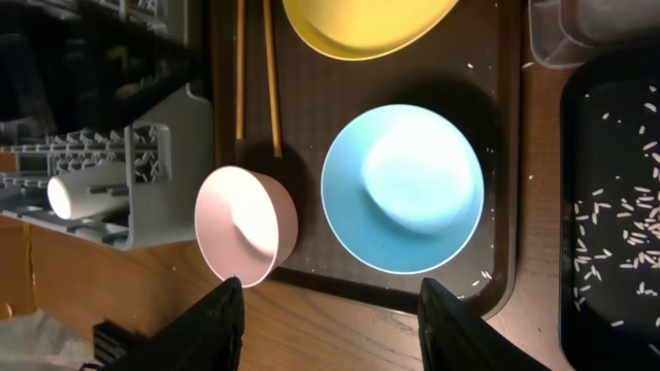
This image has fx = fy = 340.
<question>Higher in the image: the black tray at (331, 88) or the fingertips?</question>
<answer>The black tray at (331, 88).</answer>
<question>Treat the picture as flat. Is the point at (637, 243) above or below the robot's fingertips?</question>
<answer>Above.</answer>
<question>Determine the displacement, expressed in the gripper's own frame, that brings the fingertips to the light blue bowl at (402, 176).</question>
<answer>6.0 centimetres to the right, 3.6 centimetres down, 17.9 centimetres forward.</answer>
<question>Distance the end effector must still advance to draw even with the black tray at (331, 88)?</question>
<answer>Approximately 24.8 centimetres.</answer>
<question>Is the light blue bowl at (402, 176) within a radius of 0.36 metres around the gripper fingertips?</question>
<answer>yes</answer>
